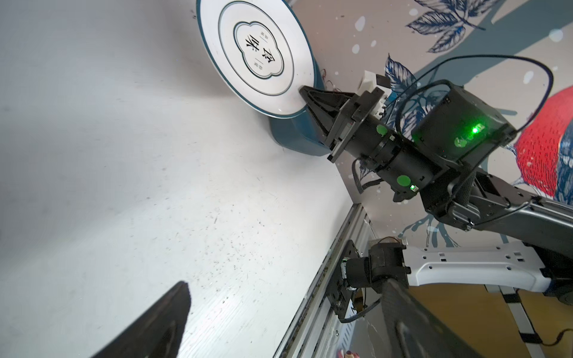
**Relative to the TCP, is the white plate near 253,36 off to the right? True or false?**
False.

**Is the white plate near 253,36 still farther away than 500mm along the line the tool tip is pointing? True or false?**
False.

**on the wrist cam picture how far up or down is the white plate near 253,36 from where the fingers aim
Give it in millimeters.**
Up by 121mm.

